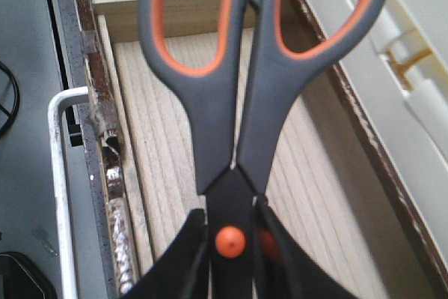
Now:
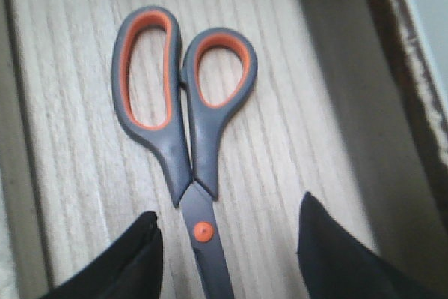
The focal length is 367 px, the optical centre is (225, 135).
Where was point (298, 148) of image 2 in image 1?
[298, 164]
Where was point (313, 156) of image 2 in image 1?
[309, 169]
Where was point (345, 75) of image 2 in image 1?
[326, 117]
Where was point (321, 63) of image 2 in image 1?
[310, 110]
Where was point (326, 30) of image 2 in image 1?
[312, 89]
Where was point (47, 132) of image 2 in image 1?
[142, 153]
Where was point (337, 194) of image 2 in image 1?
[326, 193]
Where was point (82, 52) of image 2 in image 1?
[160, 106]
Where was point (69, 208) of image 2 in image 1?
[158, 198]
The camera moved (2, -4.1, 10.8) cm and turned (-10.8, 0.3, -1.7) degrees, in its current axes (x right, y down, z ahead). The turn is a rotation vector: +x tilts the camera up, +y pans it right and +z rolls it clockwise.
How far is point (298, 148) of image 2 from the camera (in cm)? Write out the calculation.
Match in image 1: (298, 164)
Lens distortion: small
With the camera's turn undone = (298, 164) rotated by (10.8, -0.3, 1.7) degrees = (296, 97)
Shift in y = 97 - 148 = -51 px
Pixels from centre = 97 - 135 = -38 px
Depth = (focal length * move down - pixels from centre * move ahead) / shift = (367 * (-4.1) - (-38) * 10.8) / (-51) = (-1504.7 - (-410.4)) / (-51) = -1094.3 / (-51) = 21.5 cm
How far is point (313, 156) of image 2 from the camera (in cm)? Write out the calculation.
Match in image 1: (309, 169)
Lens distortion: small
With the camera's turn undone = (309, 169) rotated by (10.8, -0.3, 1.7) degrees = (307, 102)
Shift in y = 102 - 156 = -54 px
Pixels from centre = 102 - 135 = -33 px
Depth = (focal length * move down - pixels from centre * move ahead) / shift = (367 * (-4.1) - (-33) * 10.8) / (-54) = (-1504.7 - (-356.4)) / (-54) = -1148.3 / (-54) = 21.3 cm
